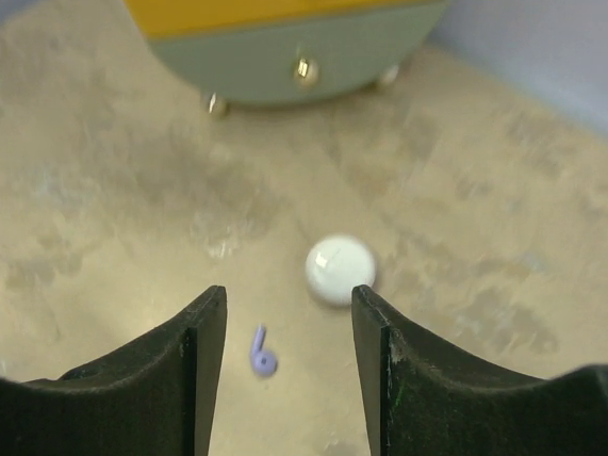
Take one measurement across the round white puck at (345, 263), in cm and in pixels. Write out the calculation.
Real size ≈ 4.8 cm
Edges: (312, 289), (367, 247)
Size in the image = √((367 - 312)² + (289 - 247)²) = 69 px
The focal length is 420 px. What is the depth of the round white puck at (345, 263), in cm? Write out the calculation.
Distance from the camera = focal length × real size / size in the image = 420 × 4.8 / 69 = 29.2 cm
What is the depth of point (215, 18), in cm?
27.5
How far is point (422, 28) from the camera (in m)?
0.311
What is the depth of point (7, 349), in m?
0.294
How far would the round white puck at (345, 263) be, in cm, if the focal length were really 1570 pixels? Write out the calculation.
Distance from the camera = focal length × real size / size in the image = 1570 × 4.8 / 69 = 109.2 cm
